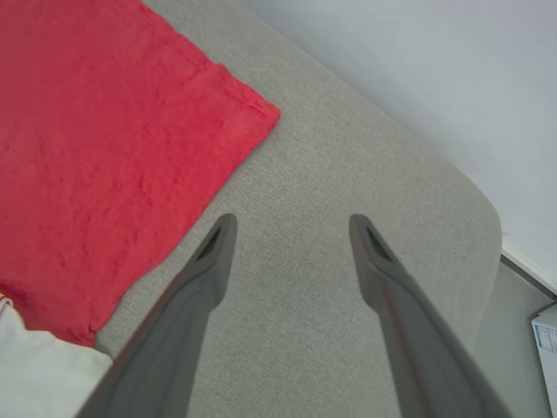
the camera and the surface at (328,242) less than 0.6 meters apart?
Yes
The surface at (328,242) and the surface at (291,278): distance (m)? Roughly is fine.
0.06 meters
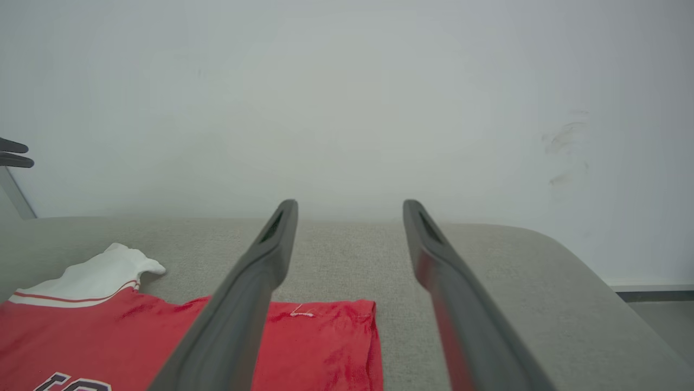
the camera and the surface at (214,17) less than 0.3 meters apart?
No
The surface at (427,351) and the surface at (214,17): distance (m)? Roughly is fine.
0.62 meters
